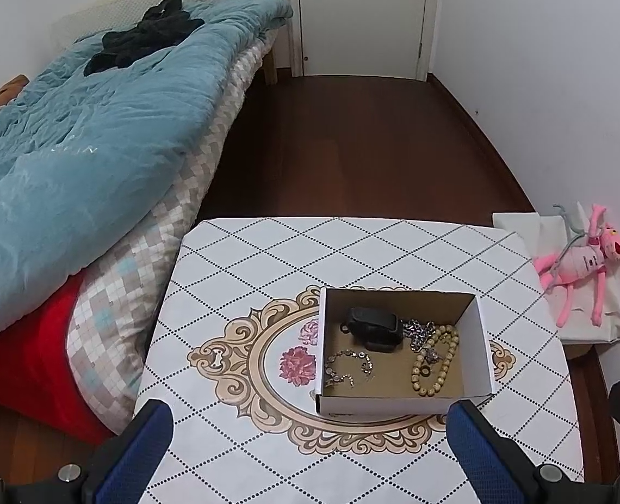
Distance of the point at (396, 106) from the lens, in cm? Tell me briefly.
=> In this image, the depth of the point at (396, 106) is roughly 181cm.
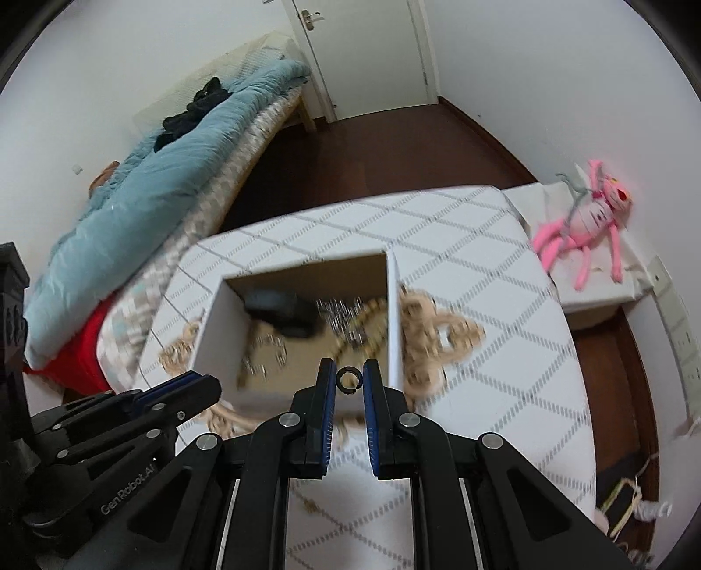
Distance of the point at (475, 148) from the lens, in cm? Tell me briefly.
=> In this image, the depth of the point at (475, 148) is roughly 122cm.
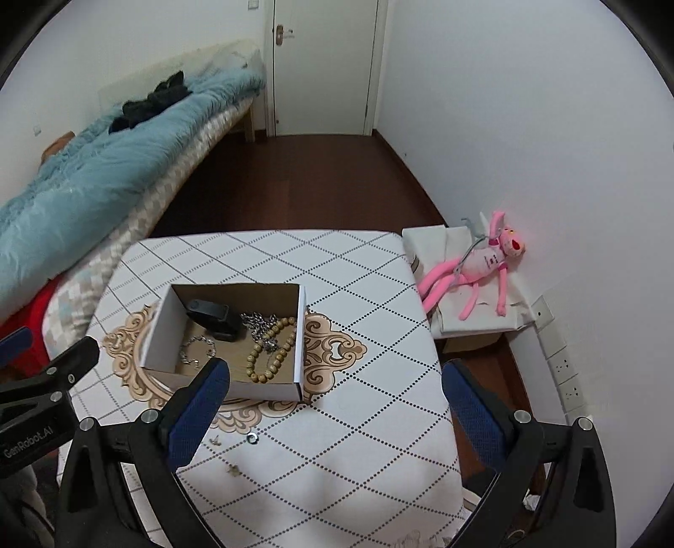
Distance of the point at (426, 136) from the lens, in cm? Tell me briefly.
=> In this image, the depth of the point at (426, 136) is roughly 118cm.
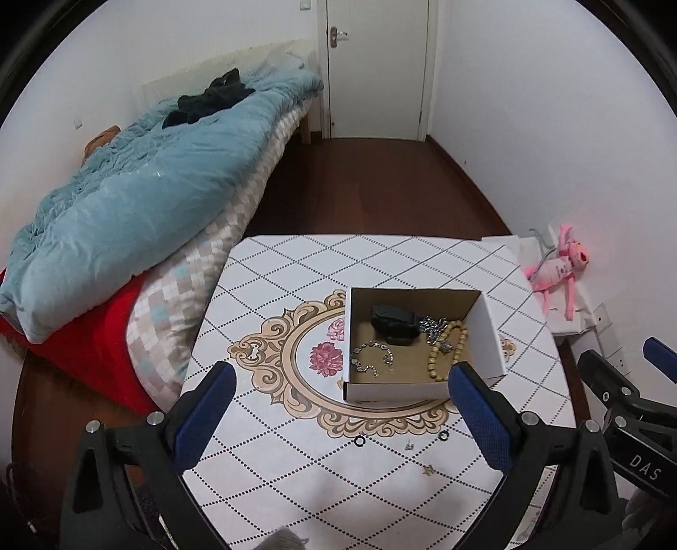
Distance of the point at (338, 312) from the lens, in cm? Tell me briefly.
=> In this image, the depth of the point at (338, 312) is roughly 37cm.
